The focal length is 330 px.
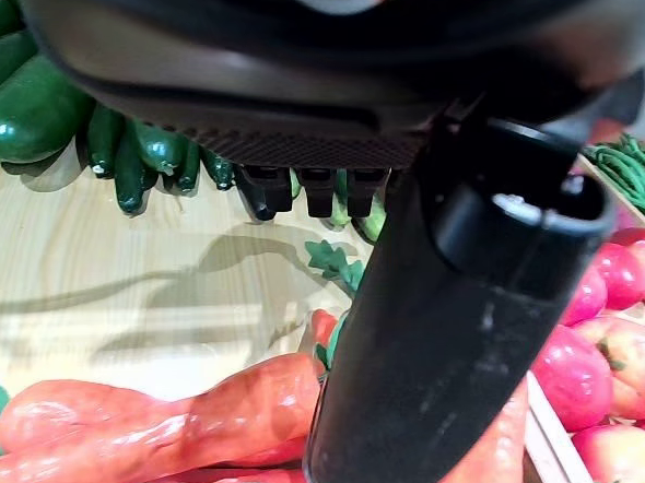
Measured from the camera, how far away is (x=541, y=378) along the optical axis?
0.192m

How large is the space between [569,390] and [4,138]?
416 mm

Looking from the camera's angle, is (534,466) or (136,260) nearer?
(534,466)

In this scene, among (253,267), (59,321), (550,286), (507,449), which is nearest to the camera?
(550,286)

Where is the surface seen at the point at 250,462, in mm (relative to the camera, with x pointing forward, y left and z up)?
(149, 32, -100)

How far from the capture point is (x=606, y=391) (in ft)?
0.614

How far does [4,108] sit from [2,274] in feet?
0.414

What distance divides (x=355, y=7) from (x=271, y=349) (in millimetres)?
211

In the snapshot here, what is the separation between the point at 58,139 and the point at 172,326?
0.602 feet

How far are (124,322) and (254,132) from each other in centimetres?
20.0

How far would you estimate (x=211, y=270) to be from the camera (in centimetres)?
25.6

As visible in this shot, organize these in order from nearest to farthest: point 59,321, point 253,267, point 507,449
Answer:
point 507,449 → point 59,321 → point 253,267

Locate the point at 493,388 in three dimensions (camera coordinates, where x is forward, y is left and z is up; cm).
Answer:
(6.1, -3.3, -2.8)

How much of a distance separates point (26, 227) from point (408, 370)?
0.285m

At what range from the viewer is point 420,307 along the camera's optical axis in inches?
2.31

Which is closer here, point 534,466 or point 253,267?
point 534,466

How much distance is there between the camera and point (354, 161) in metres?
0.081

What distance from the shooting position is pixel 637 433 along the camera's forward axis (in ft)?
0.560

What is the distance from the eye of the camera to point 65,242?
244 millimetres

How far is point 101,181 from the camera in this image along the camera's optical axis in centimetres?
28.4

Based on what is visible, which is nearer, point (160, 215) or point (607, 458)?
point (607, 458)

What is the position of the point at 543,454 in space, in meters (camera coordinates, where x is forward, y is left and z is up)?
(0.159, -0.113, -0.109)

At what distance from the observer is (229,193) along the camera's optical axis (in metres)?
0.310
